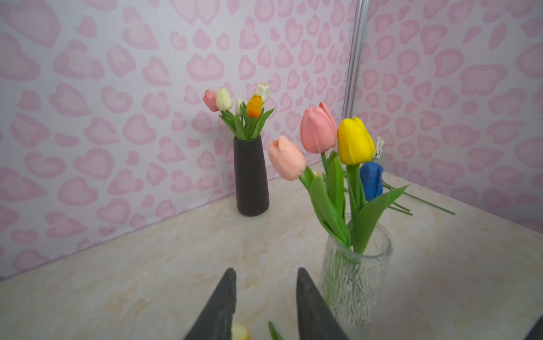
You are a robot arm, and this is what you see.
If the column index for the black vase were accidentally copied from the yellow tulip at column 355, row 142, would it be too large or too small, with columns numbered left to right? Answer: too large
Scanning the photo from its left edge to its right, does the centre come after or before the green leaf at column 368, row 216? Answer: before
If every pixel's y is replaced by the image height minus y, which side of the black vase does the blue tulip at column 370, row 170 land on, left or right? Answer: right
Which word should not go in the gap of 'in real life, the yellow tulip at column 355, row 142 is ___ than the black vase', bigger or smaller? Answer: bigger
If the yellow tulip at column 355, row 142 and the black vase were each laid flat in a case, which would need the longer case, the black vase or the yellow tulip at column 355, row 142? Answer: the black vase
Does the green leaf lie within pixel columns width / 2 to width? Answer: yes
